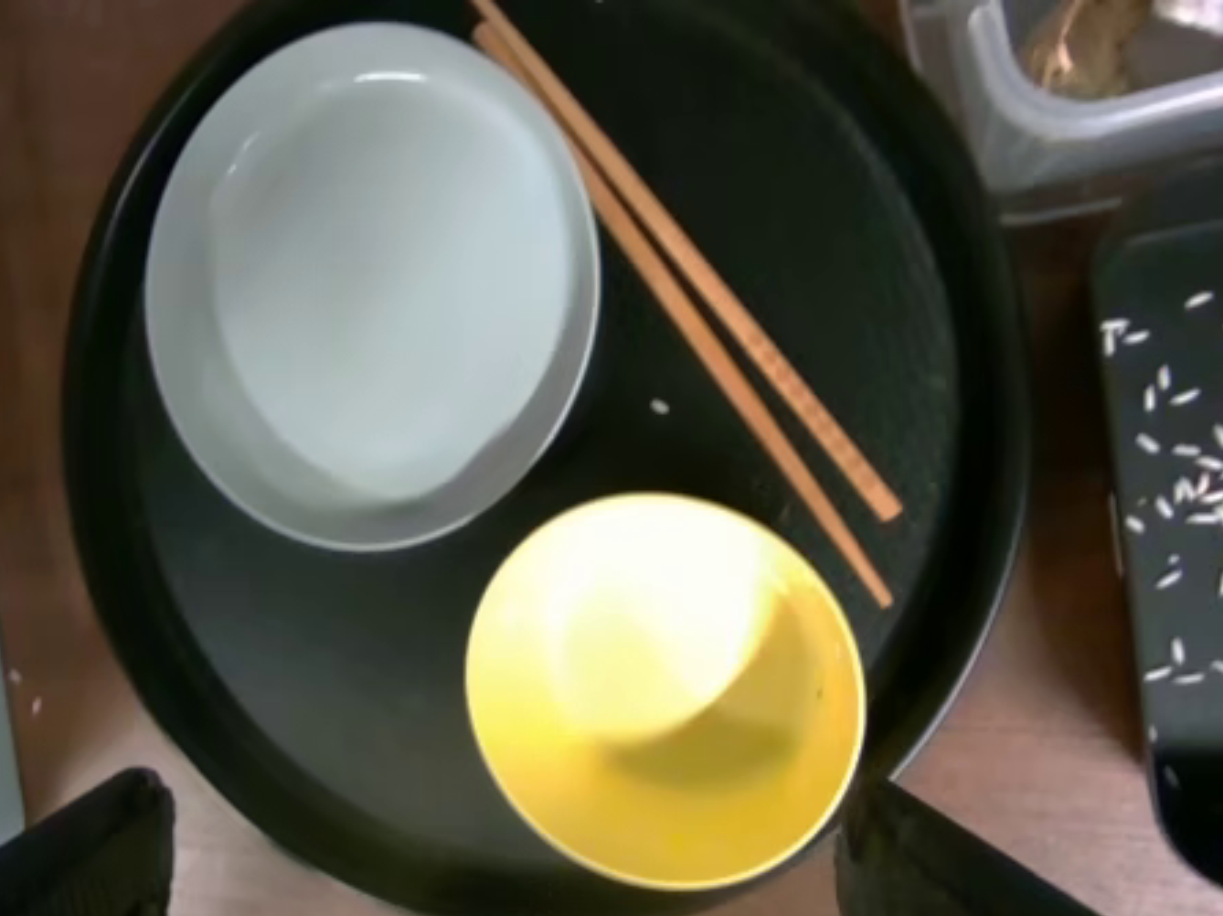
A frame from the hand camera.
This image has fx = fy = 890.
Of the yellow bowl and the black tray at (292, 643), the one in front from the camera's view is the yellow bowl.
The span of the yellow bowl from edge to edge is 0.119 m.
